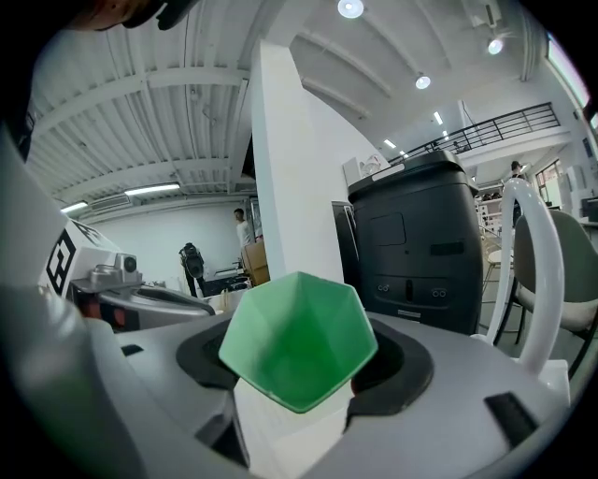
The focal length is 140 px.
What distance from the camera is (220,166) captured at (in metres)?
2.350

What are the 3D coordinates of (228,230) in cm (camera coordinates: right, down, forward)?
(-196.4, -24.3, 358.1)

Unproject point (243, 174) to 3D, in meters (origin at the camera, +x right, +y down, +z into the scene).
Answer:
(-1.242, -1.407, 2.773)

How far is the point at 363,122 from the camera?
15.046ft

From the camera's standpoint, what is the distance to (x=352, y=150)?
7.080ft

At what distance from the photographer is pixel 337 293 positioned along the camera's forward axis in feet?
0.316

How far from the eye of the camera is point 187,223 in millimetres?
3163

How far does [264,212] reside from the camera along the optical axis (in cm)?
52.9

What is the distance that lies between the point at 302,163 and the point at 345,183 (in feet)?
5.585

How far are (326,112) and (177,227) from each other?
14.259 ft

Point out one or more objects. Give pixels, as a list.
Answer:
- green cup (300,352)

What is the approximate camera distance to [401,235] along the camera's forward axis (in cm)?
47.1

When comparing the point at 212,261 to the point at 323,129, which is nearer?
the point at 323,129

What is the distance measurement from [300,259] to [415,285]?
448mm

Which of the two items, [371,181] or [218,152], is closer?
[371,181]

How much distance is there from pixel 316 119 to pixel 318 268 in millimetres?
2462

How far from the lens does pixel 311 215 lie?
0.494 metres

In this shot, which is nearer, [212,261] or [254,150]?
[254,150]
